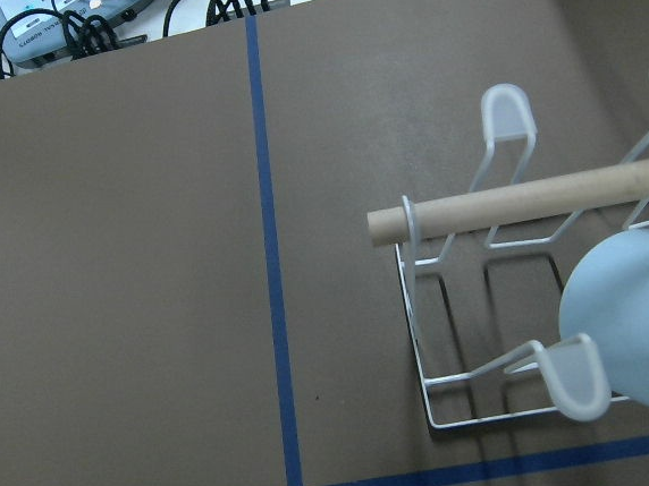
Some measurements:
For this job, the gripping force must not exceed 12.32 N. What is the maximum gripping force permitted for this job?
12.32 N
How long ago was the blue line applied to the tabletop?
The photo does not show when the blue line was applied, so this cannot be determined.
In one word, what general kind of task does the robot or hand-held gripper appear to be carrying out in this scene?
Manipulation
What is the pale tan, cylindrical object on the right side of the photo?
It is a wooden rod.
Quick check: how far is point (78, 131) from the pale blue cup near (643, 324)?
roughly 17.6 inches
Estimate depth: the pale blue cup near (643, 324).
roughly 7.7 inches
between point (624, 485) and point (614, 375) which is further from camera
point (624, 485)
